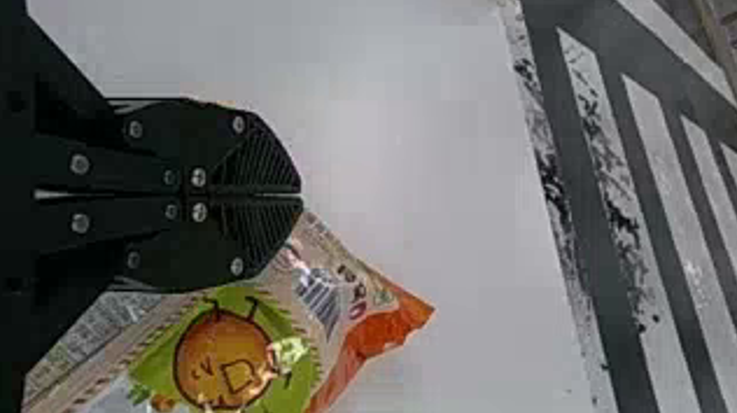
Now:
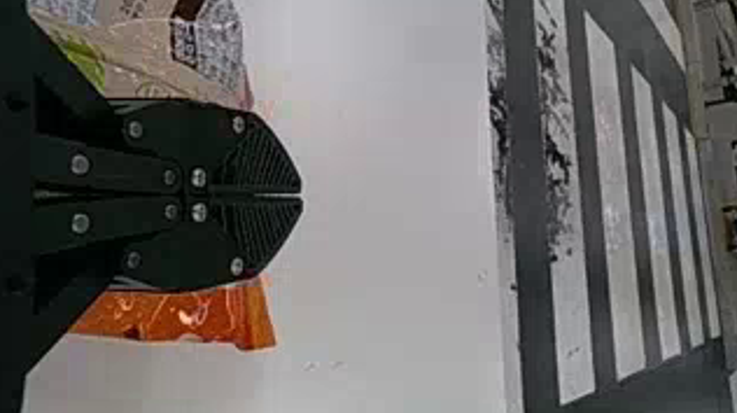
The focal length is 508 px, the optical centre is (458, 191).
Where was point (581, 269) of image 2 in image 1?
[674, 335]
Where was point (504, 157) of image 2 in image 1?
[569, 233]
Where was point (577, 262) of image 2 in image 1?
[667, 328]
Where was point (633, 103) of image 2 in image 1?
[690, 151]
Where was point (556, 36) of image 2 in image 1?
[598, 104]
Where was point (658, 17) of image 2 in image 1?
[697, 62]
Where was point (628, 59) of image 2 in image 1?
[676, 110]
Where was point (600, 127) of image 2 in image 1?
[662, 183]
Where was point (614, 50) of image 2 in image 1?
[659, 103]
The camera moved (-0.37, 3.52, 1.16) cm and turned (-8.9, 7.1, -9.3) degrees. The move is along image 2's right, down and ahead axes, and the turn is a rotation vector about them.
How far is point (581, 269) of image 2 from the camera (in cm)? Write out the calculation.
In image 1: (674, 335)
Lens distortion: small
Without the rotation = (674, 335) rotated by (8.9, -7.1, 9.3) degrees = (580, 274)
Disparity in y = 274 - 269 = 5 px, too small to triangulate
Estimated depth ≈ 257.2 cm
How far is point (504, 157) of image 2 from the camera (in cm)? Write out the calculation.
In image 1: (569, 233)
Lens distortion: small
Without the rotation = (569, 233) rotated by (8.9, -7.1, 9.3) degrees = (503, 166)
Disparity in y = 166 - 157 = 9 px, too small to triangulate
Estimated depth ≈ 208.4 cm
